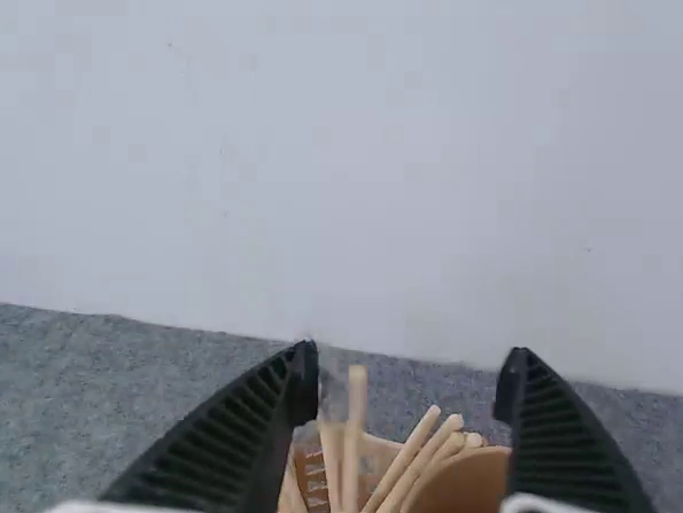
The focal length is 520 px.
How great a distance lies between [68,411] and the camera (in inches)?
16.14

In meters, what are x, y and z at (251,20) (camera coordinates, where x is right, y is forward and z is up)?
(-0.055, 0.322, 0.146)

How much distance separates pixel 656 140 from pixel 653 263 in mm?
98

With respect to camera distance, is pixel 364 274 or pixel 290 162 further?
pixel 364 274

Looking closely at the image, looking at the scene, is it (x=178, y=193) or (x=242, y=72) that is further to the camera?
(x=178, y=193)

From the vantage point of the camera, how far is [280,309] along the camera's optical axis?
0.474 meters

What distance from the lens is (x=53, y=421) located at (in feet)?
1.322

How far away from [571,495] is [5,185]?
496 millimetres

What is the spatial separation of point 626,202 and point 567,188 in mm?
41

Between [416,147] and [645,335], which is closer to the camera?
[416,147]

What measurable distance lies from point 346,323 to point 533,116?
23.8 cm

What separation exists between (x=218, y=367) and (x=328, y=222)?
0.156m

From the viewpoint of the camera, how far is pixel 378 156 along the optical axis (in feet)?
1.186

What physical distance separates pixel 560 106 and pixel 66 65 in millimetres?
333

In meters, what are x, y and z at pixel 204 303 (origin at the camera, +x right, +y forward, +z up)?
(-0.127, 0.489, -0.044)

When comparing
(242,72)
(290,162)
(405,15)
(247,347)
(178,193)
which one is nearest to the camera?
(405,15)

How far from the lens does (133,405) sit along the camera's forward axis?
41.3 centimetres

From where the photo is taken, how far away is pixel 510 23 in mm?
295

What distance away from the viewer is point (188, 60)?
34.6 centimetres

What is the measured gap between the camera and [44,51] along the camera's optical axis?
1.191 ft

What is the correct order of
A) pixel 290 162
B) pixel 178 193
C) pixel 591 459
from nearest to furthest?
pixel 591 459 < pixel 290 162 < pixel 178 193

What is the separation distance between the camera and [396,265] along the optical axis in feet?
1.370

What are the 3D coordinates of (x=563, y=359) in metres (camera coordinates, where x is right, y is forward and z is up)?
(0.192, 0.443, -0.090)
